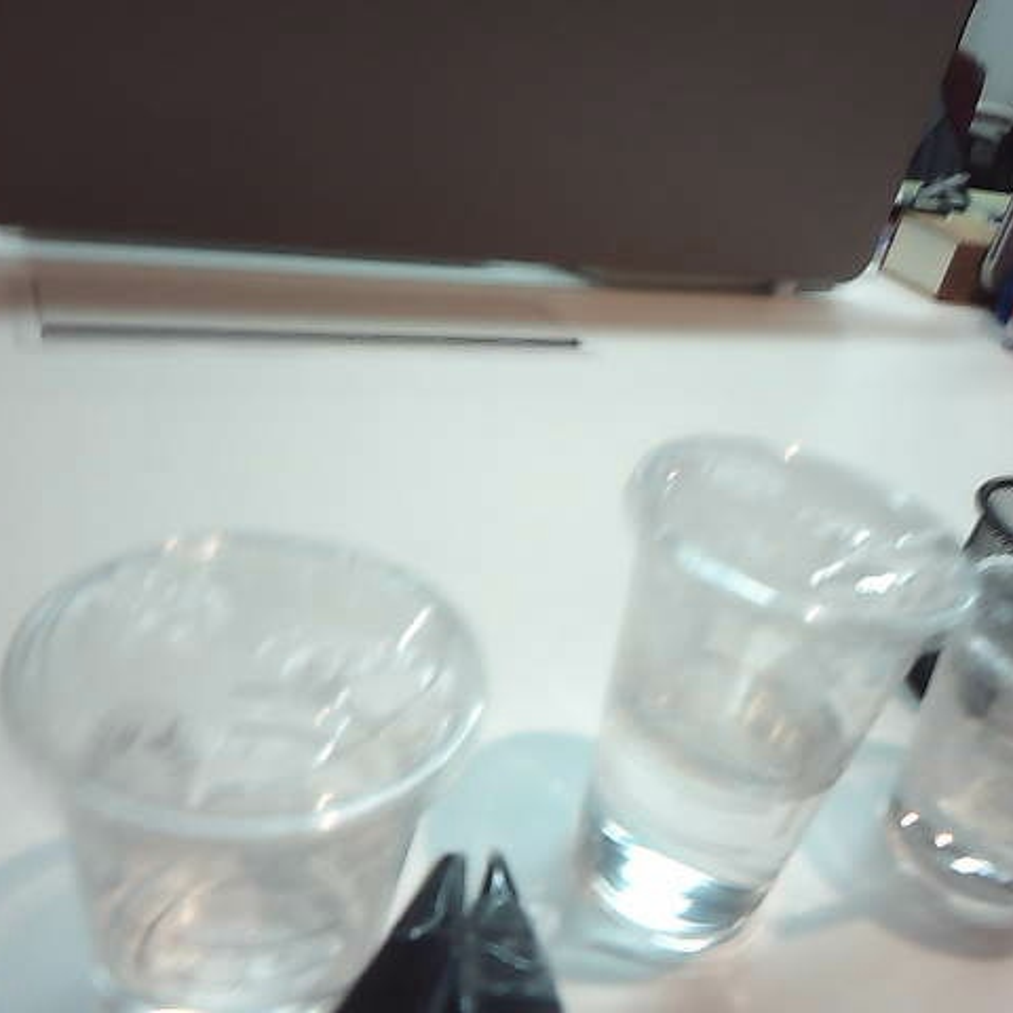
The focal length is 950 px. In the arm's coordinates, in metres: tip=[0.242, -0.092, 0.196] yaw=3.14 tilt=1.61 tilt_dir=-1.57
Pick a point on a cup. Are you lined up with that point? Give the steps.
Cup: at (241, 708)
Where the gripper would land if lowered straight down: below the picture
Gap right in the picture ≈ -0.047 m
Gap up in the picture ≈ 0.086 m
Picture right, in the arm's axes = (cos(yaw), sin(yaw)) = (cos(3.14), sin(3.14)) = (-1.000, 0.002)
Picture up, in the arm's axes = (-sin(yaw), cos(yaw)) = (-0.002, -1.000)
Move = gap right × picture right + gap up × picture up = -0.047 × (-1.000, 0.002) + 0.086 × (-0.002, -1.000) = (0.047, -0.086) m
Goal = tip + move = (0.242, -0.092) + (0.047, -0.086) = (0.289, -0.178) m
Length of the move = √(0.047² + (-0.086)²) = 0.098 m
Lined up (within 0.02 m)? 0.098 ≥ 0.02, so no
